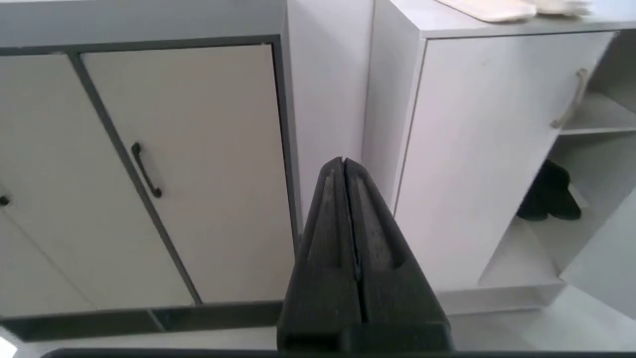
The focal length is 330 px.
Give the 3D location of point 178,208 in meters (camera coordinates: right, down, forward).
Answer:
(-0.201, 0.035, 0.469)

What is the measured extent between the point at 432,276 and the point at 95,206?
1.860ft

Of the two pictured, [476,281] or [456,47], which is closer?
[456,47]

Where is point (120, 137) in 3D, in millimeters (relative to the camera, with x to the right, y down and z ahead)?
(-239, -56, 392)

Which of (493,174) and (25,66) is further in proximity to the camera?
(493,174)

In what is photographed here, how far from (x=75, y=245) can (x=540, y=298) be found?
0.903 meters

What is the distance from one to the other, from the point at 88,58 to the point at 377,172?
1.343 feet

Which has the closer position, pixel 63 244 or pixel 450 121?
pixel 450 121

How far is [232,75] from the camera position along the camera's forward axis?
1.149 ft

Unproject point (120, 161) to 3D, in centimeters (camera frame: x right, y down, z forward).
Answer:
(-25.2, -2.9, 41.3)

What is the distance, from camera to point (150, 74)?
0.345 m

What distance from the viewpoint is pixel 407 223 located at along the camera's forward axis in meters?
0.500

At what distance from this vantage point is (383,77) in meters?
0.479

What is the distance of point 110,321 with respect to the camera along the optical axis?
0.703 metres

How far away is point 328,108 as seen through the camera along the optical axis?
613mm

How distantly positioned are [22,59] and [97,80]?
68 mm

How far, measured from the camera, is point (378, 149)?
0.532m

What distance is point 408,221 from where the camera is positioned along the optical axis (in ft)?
1.629

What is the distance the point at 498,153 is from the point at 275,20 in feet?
1.081

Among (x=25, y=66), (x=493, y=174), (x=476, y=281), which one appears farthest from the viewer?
(x=476, y=281)

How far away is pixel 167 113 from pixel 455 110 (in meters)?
0.336

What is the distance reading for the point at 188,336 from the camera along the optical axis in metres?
0.695

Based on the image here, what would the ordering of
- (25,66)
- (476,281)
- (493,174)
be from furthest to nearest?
(476,281) → (493,174) → (25,66)
